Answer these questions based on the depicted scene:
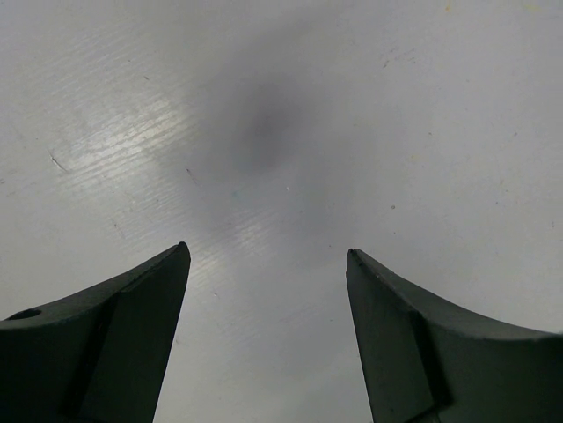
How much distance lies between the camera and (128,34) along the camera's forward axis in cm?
21.1

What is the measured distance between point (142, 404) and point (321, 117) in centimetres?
20.7

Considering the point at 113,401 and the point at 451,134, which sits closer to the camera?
the point at 113,401

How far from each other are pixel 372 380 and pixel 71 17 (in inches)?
9.76

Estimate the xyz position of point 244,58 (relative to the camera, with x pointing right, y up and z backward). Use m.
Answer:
(-0.024, 0.103, -0.228)

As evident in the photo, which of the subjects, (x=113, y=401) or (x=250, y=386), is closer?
(x=113, y=401)

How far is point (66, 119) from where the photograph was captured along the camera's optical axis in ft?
0.712

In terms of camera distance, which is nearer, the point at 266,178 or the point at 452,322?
the point at 452,322

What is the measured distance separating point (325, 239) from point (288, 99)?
111 mm

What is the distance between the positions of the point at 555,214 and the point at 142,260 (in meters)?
0.368

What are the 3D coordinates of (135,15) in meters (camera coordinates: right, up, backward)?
(-0.089, 0.122, -0.209)

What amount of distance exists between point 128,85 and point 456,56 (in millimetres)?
237

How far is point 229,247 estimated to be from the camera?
0.262 m

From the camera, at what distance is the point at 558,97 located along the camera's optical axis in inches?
11.25

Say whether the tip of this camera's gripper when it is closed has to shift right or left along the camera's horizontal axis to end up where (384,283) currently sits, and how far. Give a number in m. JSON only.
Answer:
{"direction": "right", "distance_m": 0.037}

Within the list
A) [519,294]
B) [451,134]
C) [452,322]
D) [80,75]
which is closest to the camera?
[452,322]

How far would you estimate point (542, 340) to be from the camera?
0.041 meters

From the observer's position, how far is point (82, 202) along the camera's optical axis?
232 millimetres

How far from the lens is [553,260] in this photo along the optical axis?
1.100 feet

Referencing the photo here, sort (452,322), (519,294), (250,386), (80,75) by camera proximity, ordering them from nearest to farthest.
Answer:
1. (452,322)
2. (80,75)
3. (250,386)
4. (519,294)

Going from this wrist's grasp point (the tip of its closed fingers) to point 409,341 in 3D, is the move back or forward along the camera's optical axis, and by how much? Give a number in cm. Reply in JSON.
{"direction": "back", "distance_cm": 7.1}

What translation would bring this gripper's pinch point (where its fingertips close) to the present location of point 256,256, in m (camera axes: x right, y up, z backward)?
(-0.013, -0.016, -0.120)

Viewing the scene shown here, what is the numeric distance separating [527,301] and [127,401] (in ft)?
1.264

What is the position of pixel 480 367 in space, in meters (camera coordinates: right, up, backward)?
(0.030, -0.023, -0.051)

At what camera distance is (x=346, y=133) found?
0.843 feet

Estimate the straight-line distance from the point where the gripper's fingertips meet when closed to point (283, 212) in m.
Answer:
0.117

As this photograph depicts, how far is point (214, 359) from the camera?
286 mm
